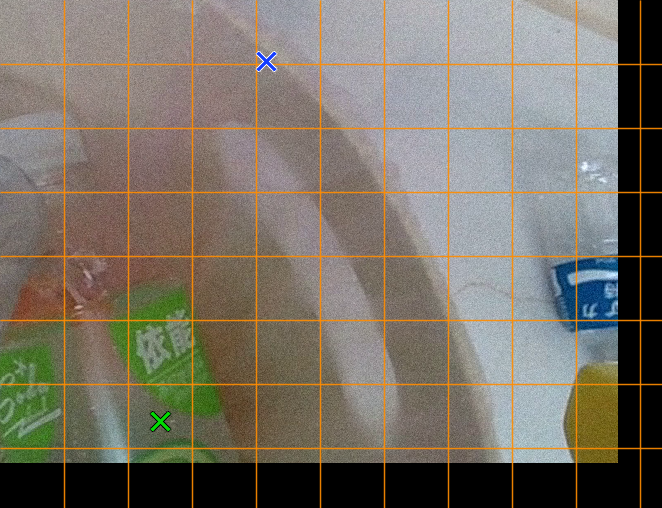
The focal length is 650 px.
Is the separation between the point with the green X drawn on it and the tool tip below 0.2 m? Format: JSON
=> {"estimate": true}
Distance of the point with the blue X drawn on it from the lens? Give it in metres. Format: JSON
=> {"estimate_m": 0.151}
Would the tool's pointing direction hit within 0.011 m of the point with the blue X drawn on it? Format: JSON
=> {"estimate": false}
